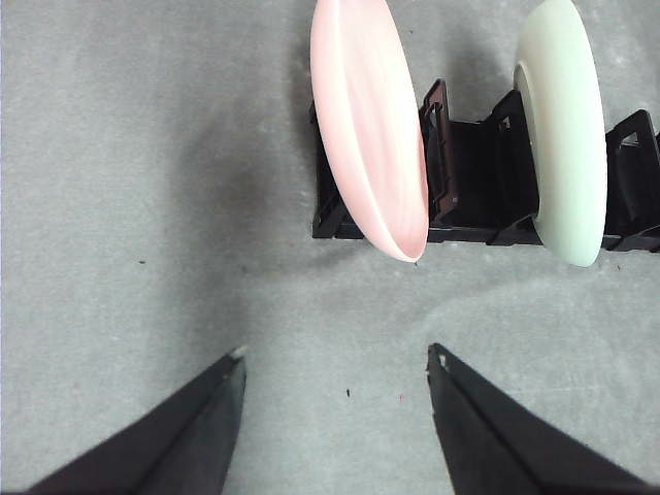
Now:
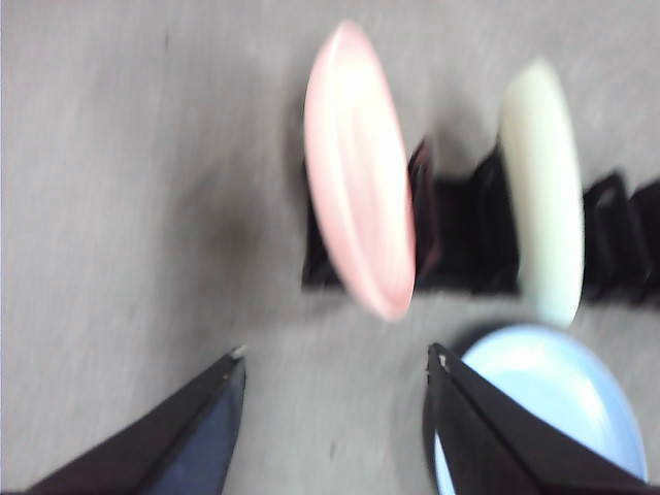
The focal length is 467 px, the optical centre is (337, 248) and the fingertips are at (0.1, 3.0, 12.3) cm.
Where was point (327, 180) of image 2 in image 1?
[337, 131]
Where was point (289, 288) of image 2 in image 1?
[300, 235]
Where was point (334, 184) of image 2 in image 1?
[345, 134]
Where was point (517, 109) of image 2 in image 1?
[537, 45]
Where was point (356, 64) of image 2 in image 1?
[362, 7]
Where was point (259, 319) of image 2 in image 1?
[270, 266]
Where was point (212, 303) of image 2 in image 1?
[223, 254]
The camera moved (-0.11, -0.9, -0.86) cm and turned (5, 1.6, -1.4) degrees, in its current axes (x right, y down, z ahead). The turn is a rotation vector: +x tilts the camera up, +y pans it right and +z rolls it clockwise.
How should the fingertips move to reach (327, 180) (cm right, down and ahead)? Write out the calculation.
In image 1: (337, 131)
Lens distortion: small
Corrected for the turn = (337, 131) rotated by (-5, -1.6, 1.4) degrees = (326, 173)
Shift in y = 173 - 180 = -7 px, too small to triangulate
Depth by eye ~ 25.2 cm
Right of the camera = (x - centre x) * depth / focal length = (327 - 337) * 25.2 / 467 = -0.5 cm
Down from the camera = (y - centre y) * depth / focal length = (180 - 248) * 25.2 / 467 = -3.7 cm
From the fingertips = (right, down, depth) - fingertips = (-0.5, -3.7, 25.2) - (0.1, 3.0, 12.3) = (-0.6, -6.7, 12.9) cm
Would the fingertips close on that exact spot? no
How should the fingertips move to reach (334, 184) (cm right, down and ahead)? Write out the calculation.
In image 1: (345, 134)
Lens distortion: small
Corrected for the turn = (345, 134) rotated by (-5, -1.6, 1.4) degrees = (334, 176)
Shift in y = 176 - 184 = -8 px, too small to triangulate
Depth by eye ~ 25.1 cm
Right of the camera = (x - centre x) * depth / focal length = (334 - 337) * 25.1 / 467 = -0.2 cm
Down from the camera = (y - centre y) * depth / focal length = (184 - 248) * 25.1 / 467 = -3.4 cm
From the fingertips = (right, down, depth) - fingertips = (-0.2, -3.4, 25.1) - (0.1, 3.0, 12.3) = (-0.3, -6.4, 12.8) cm
Would the fingertips close on that exact spot? no
